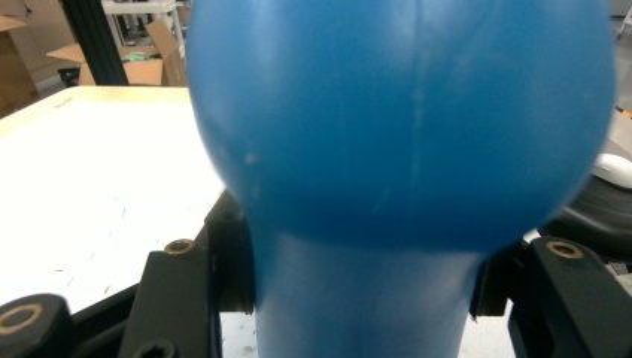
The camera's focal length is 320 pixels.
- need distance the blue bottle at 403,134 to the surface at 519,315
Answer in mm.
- My estimate is 59 mm.
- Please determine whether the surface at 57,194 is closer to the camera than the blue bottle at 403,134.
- no
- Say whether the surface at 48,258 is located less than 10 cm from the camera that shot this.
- no
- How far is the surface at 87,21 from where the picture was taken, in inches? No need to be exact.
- 46 in from the camera.
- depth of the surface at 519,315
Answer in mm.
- It's about 73 mm away.
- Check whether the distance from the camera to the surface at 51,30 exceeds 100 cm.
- yes
